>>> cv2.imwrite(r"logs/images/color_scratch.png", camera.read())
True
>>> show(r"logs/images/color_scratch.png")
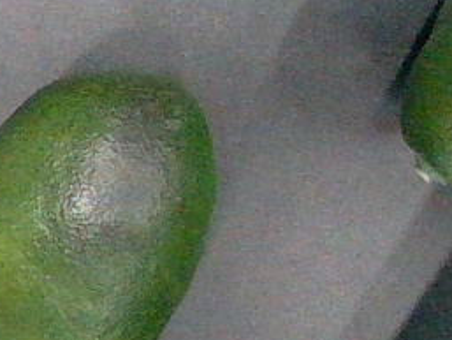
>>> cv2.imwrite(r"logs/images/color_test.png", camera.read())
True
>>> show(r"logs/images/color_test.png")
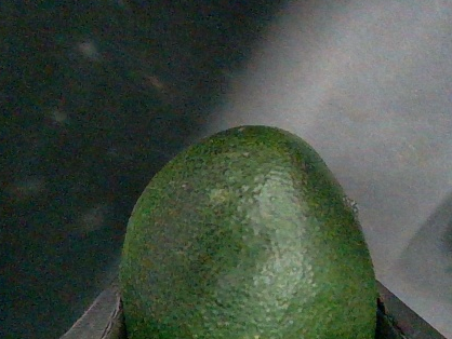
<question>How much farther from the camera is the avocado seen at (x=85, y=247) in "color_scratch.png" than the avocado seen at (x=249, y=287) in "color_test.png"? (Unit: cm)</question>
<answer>6 cm</answer>
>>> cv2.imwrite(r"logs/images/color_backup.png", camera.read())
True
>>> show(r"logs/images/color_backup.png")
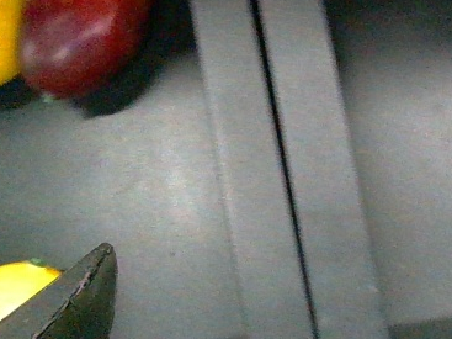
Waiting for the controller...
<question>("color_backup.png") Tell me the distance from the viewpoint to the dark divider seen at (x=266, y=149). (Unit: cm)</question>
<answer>About 20 cm</answer>
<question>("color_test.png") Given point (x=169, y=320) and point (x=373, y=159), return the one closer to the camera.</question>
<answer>Point (x=169, y=320)</answer>
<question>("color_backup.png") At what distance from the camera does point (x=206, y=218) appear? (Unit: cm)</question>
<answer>About 27 cm</answer>
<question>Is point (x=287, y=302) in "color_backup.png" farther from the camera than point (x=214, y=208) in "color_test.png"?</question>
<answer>Yes</answer>
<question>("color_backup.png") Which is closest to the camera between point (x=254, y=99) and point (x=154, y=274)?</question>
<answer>Point (x=254, y=99)</answer>
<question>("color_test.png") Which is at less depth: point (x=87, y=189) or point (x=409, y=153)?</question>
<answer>Point (x=409, y=153)</answer>
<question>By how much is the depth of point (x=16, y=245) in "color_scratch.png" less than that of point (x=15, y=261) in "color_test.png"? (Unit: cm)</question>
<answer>10 cm</answer>
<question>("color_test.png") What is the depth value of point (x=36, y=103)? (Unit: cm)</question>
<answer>About 23 cm</answer>
